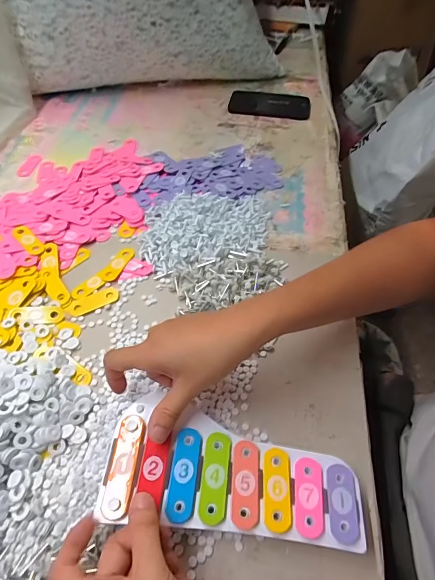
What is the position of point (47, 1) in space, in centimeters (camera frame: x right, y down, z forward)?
(-27.9, -47.3, 59.4)

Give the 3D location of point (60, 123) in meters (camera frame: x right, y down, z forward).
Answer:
(-0.302, -0.319, 0.694)

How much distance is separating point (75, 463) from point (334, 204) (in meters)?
0.497

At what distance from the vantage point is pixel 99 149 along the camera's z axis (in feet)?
2.160

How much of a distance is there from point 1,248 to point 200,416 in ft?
1.203

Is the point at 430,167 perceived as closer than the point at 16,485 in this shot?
No

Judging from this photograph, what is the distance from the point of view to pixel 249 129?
698mm

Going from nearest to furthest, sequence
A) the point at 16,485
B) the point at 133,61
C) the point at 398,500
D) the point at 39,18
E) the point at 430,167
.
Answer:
1. the point at 16,485
2. the point at 398,500
3. the point at 430,167
4. the point at 39,18
5. the point at 133,61

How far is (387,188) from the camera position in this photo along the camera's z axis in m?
0.657

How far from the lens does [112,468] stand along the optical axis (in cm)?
33.5

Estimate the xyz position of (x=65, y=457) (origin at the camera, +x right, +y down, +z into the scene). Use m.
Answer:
(-0.155, 0.171, 0.369)

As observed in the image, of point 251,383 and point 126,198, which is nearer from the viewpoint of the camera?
point 251,383

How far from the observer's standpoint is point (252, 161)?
0.627 meters

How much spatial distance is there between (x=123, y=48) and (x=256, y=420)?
67.8cm

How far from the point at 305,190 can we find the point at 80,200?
1.190 feet

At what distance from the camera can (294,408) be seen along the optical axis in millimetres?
397

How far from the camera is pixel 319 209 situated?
56.7cm

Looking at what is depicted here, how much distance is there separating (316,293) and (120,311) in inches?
10.03

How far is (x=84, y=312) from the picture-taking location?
466 mm

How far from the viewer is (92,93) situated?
772mm

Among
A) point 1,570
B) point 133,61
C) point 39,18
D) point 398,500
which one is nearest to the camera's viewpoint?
point 1,570

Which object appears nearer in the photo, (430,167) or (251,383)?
(251,383)

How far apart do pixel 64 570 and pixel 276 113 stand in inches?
29.80
